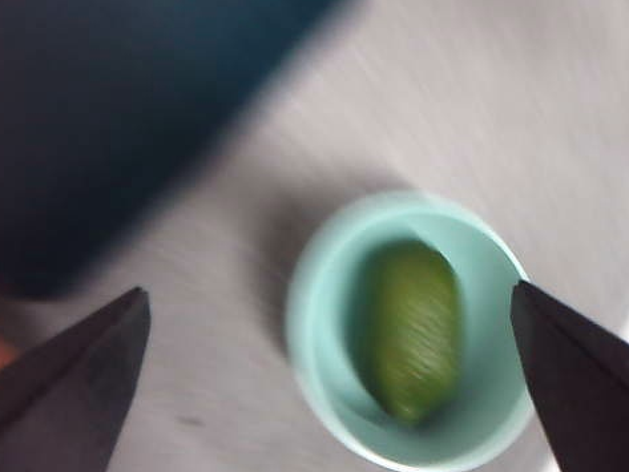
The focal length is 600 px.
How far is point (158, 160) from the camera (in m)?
0.33
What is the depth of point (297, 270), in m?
0.34
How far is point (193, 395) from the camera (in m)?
0.31
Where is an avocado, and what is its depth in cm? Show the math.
Pixel: (408, 330)
Edges: (400, 420), (422, 243)
Span in pixels = √((422 - 400)² + (420 - 243)²) = 178 px
Actual span ≈ 8.6 cm
Depth = focal length × actual span / span in pixels = 600 × 8.6 / 178 = 29.0 cm
